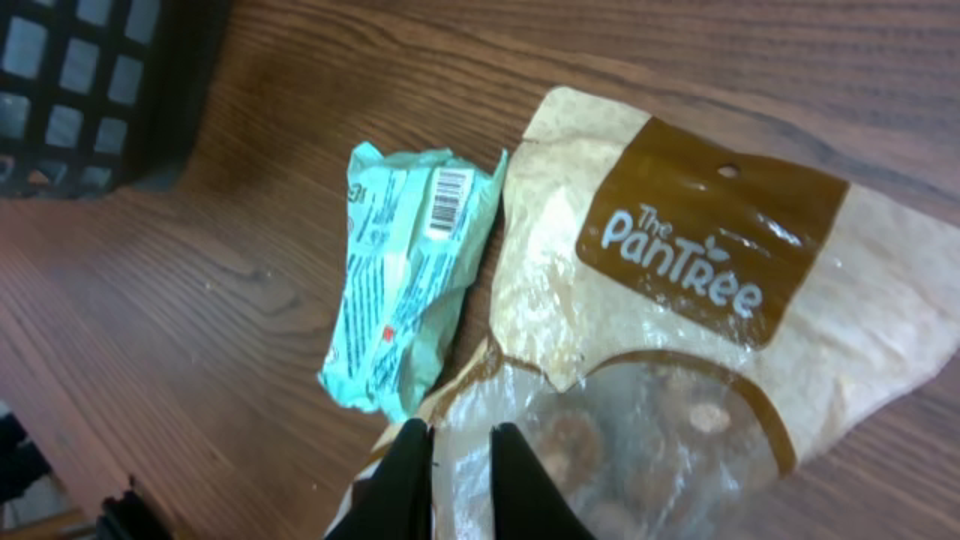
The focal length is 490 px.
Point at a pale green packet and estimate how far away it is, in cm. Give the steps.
Position in the image: (422, 197)
Edges: (390, 419), (429, 151)
Size in the image = √((429 - 390)² + (419 - 151)²) = 271 px
True size ≈ 11.4 cm
Distance = focal length × true size / size in the image = 490 × 11.4 / 271 = 20.6 cm
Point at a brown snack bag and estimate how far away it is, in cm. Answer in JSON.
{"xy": [725, 306], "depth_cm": 15.2}
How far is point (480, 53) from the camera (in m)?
0.227
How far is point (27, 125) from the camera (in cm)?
24.6
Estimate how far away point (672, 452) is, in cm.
15.6
